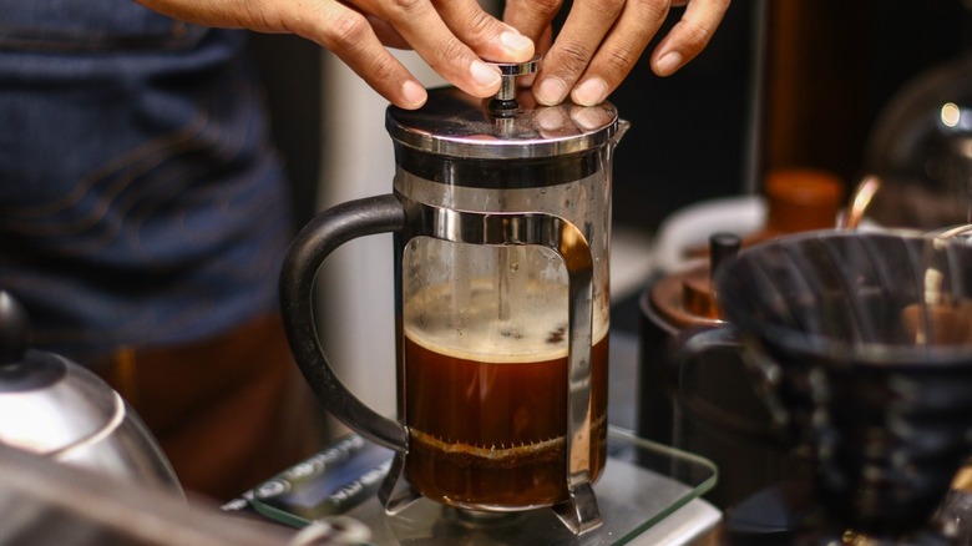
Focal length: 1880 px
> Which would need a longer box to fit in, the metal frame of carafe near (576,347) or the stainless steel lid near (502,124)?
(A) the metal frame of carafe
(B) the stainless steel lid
A
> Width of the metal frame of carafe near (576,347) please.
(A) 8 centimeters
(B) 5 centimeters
A
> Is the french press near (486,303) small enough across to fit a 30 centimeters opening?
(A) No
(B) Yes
B
